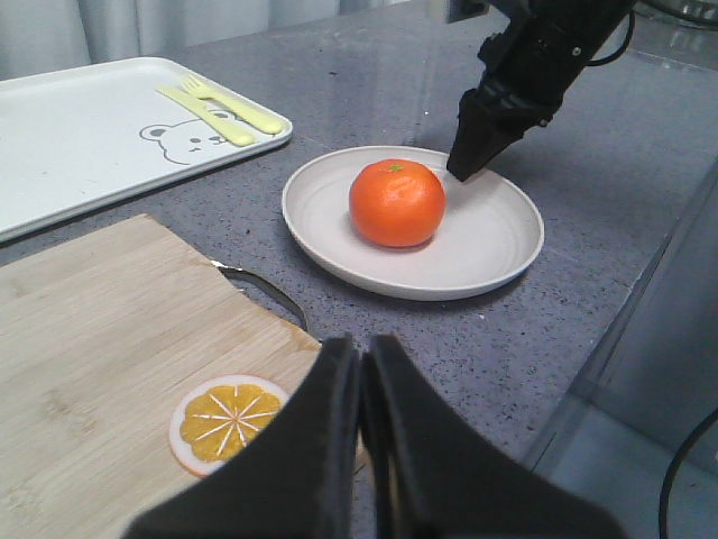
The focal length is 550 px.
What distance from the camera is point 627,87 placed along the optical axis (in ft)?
2.552

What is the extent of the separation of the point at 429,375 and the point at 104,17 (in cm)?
61.0

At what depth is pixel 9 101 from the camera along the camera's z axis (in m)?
0.559

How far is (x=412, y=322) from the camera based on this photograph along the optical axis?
1.154 feet

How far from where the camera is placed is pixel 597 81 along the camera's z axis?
79.1cm

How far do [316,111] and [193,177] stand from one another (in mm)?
197

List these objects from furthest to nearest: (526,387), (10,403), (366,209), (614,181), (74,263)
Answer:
(614,181) > (366,209) > (74,263) > (526,387) > (10,403)

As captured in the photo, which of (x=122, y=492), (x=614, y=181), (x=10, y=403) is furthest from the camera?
(x=614, y=181)

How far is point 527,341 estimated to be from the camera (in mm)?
345

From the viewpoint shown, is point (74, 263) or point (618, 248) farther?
point (618, 248)

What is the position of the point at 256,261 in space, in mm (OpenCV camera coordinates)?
(-73, 12, 390)

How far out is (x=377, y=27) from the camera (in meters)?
0.939

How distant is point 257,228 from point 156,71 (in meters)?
0.351

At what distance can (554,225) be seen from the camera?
463mm

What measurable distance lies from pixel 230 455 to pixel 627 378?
48.40 inches

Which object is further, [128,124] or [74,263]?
[128,124]

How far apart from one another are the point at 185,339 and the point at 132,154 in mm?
257

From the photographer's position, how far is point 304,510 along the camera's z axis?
6.0 cm

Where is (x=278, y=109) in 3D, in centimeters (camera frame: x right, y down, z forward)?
(-9.1, -15.1, 61.5)

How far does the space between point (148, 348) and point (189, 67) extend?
1.652 feet

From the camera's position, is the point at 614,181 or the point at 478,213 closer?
the point at 478,213

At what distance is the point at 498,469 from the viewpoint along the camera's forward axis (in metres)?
0.070

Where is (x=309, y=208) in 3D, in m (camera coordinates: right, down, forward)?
(-0.041, -0.029, 0.438)
